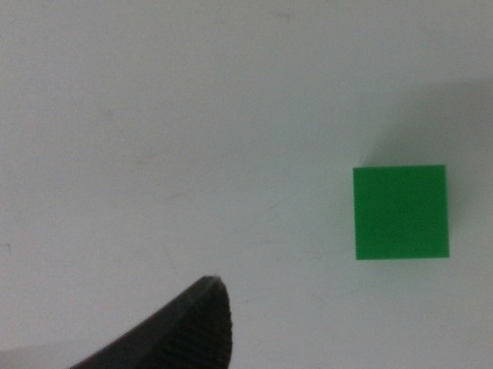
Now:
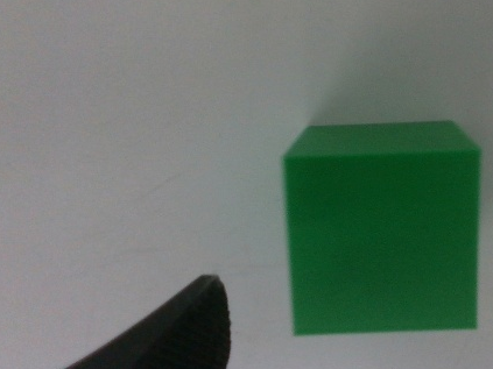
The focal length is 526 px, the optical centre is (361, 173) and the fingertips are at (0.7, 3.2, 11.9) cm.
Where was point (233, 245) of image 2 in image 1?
[315, 239]
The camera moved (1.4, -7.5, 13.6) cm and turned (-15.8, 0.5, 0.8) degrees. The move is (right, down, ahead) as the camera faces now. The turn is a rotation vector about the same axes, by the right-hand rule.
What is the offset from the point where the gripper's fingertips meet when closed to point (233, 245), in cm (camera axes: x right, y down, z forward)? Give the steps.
Match in image 1: (315, 239)
Lens distortion: small
With the camera's turn undone = (315, 239) rotated by (15.8, -0.5, -0.8) degrees = (310, 94)
Disparity in y = 94 - 245 = -151 px
Pixels from centre = 94 - 173 = -79 px
Depth = (focal length * move down - pixels from centre * move ahead) / disparity = (526 * (-7.5) - (-79) * 13.6) / (-151) = (-3945 - (-1074.4)) / (-151) = -2870.6 / (-151) = 19.0 cm
Right of the camera = (x - centre x) * depth / focal length = (233 - 361) * 19.0 / 526 = -4.6 cm
Down from the camera = (y - centre y) * depth / focal length = (245 - 173) * 19.0 / 526 = 2.6 cm
Offset = (right, down, depth) - fingertips = (-4.6, 2.6, 19.0) - (0.7, 3.2, 11.9) = (-5.3, -0.6, 7.1) cm
Between the fingers? no
